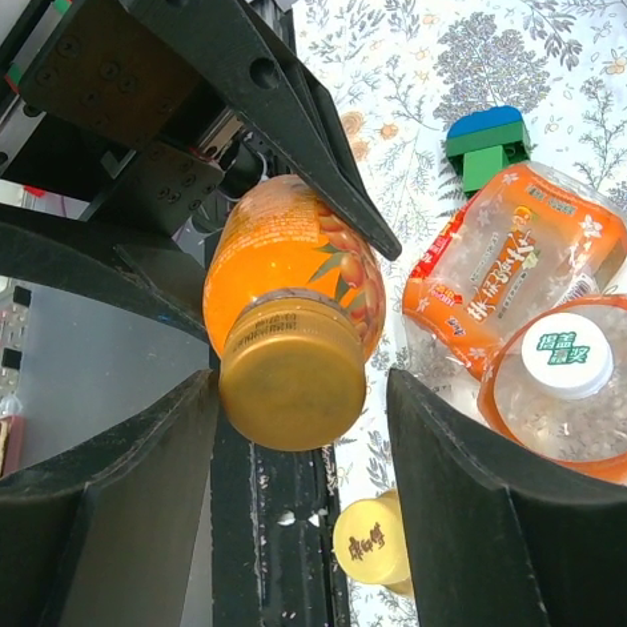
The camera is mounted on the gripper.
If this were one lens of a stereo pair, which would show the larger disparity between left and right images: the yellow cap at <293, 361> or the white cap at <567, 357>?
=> the yellow cap
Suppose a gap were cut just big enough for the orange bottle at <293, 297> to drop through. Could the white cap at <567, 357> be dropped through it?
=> yes
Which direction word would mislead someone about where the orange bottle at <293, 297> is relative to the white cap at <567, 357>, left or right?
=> right
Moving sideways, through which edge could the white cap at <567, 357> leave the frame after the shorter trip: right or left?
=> right
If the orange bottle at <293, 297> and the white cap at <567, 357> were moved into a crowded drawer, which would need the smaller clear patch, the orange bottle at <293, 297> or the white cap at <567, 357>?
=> the white cap
